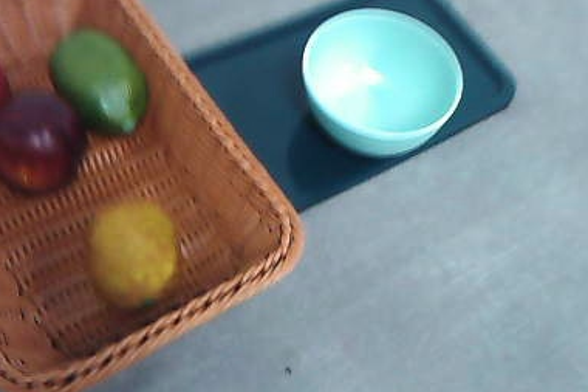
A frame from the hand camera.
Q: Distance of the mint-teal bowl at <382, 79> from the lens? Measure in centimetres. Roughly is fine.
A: 58 cm.
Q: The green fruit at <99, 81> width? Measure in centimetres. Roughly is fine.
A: 5 cm.
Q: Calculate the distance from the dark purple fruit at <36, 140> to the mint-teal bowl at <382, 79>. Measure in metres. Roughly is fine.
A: 0.27 m.
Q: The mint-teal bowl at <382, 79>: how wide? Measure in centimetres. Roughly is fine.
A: 12 cm.
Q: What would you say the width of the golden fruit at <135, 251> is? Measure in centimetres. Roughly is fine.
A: 5 cm.
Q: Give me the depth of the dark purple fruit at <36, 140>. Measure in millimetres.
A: 435 mm.
